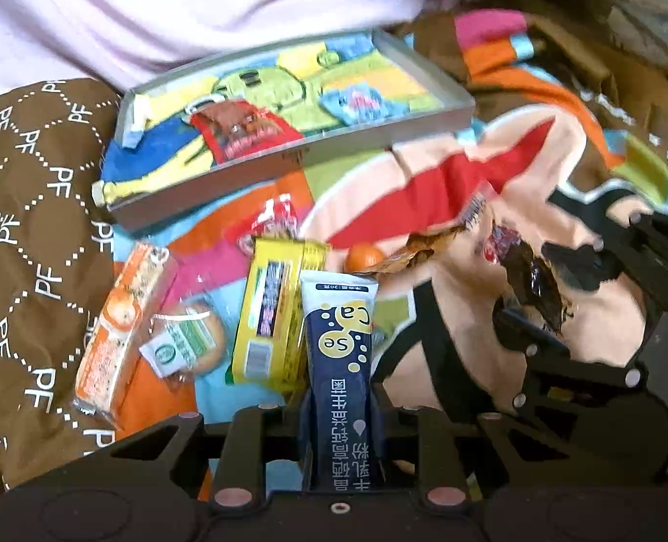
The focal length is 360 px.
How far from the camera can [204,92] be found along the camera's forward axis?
0.404 metres

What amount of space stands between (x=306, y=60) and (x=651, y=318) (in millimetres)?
466

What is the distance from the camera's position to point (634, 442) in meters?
0.086

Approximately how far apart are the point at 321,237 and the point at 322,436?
0.184m

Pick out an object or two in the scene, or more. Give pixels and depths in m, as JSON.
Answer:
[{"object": "red snack packet", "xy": [244, 130], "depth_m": 0.320}]

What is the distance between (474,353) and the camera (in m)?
0.225

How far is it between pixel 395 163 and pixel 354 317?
195 millimetres

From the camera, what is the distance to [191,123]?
355 mm

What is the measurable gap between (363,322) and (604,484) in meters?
0.125

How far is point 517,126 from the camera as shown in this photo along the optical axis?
313mm

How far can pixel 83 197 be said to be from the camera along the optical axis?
0.275 meters

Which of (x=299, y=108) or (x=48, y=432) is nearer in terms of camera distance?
(x=48, y=432)

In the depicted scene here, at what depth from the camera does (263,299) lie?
0.239 meters

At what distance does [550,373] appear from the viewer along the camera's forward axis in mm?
137

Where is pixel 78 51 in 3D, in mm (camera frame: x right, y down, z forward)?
(-329, -296, 318)

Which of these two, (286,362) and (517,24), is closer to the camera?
(286,362)

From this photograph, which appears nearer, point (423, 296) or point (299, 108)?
point (423, 296)

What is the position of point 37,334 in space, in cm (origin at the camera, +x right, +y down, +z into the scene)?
(-22.3, 4.1, 20.2)
